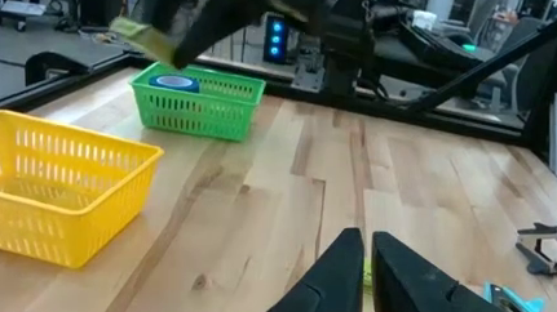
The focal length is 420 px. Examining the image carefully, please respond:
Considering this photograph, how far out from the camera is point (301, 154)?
54.3cm

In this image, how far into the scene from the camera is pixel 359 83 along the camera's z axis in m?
0.735

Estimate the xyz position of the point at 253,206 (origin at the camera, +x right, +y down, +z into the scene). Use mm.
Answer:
(-23, 52, 429)

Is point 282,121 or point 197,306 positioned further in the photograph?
point 282,121

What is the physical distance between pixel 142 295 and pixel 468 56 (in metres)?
0.842

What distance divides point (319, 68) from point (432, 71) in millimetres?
304

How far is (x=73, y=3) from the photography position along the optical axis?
3327mm

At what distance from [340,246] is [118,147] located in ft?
1.121

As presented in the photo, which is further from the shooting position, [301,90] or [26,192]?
[301,90]

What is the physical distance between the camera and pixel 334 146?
578 millimetres

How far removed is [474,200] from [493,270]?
13.6 centimetres

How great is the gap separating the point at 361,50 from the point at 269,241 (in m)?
0.431

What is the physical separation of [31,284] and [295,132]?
37.0cm

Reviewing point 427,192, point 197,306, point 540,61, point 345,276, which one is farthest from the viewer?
point 540,61

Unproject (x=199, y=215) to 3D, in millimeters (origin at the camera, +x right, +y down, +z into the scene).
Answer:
(-73, 57, 403)

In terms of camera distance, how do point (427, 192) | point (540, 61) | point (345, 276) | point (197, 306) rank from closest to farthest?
point (345, 276), point (197, 306), point (427, 192), point (540, 61)

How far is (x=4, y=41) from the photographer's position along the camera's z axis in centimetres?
293.8

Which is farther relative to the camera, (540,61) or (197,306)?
(540,61)

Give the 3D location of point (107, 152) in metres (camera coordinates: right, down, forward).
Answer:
(-0.152, -0.002, 0.399)

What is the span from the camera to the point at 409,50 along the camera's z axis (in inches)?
36.82

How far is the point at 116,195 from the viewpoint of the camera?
33.2cm

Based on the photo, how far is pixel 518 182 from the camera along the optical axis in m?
0.570

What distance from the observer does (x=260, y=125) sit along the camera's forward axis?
0.595 metres
